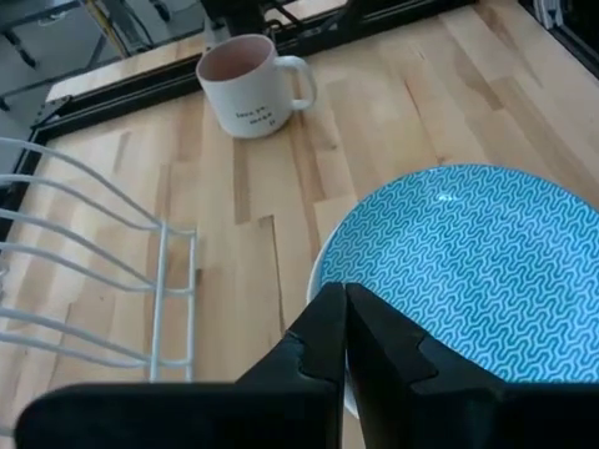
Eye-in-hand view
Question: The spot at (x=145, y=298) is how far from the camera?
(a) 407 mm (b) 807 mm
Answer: a

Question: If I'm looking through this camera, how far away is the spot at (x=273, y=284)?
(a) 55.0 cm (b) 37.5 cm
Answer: b

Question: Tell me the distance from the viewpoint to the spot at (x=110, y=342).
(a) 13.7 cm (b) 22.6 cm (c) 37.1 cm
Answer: c

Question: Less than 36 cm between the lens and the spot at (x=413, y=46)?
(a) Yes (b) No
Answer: b

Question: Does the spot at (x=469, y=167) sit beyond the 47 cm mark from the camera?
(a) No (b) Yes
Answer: a

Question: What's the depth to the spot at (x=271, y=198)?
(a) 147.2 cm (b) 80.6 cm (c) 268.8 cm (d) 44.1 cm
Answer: d

